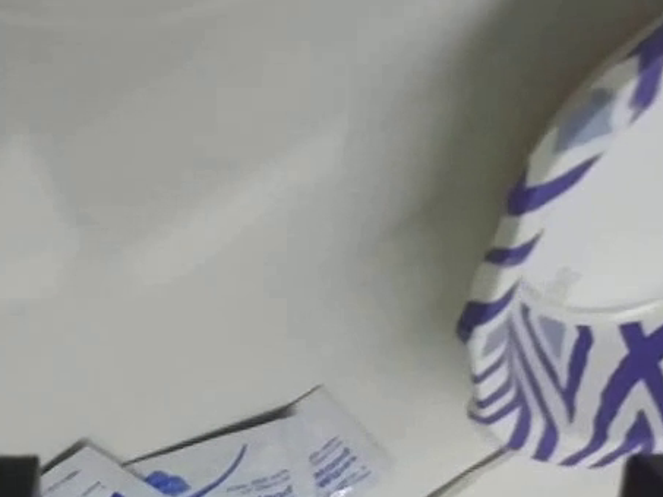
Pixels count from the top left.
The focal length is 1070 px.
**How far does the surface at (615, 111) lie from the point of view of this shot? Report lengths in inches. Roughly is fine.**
roughly 8 inches

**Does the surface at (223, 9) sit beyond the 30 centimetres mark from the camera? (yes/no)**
no

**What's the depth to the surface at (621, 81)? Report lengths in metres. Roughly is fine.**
roughly 0.19 metres

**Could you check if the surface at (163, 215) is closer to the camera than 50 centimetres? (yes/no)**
yes

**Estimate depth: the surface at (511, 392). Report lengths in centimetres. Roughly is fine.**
roughly 24 centimetres

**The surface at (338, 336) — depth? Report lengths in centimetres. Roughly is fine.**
roughly 27 centimetres

